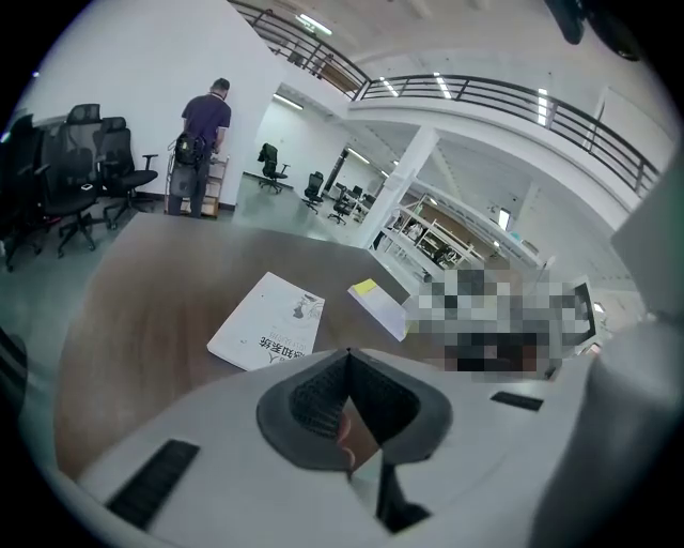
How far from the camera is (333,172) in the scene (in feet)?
16.357

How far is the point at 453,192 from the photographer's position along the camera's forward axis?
3.885 metres

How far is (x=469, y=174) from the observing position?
8.772 ft

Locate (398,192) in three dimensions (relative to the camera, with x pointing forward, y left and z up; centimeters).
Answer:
(213.2, -77.0, 113.5)

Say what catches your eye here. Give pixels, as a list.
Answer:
- person [204,128]

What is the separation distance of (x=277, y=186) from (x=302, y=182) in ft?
3.188

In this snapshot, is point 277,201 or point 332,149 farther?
point 332,149

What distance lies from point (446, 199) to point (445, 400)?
254.1cm

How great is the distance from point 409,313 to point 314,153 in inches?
208.15

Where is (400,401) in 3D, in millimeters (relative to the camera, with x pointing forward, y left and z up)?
(63, -27, -63)

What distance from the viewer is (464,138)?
56.96 inches

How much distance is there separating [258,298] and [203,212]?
2011mm

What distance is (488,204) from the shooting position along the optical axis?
311.3cm

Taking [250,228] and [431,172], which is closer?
[250,228]

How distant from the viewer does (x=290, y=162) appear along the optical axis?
4.019 meters

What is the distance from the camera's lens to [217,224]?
1.646 ft

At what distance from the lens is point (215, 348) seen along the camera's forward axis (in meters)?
0.229

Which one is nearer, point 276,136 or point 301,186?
point 276,136
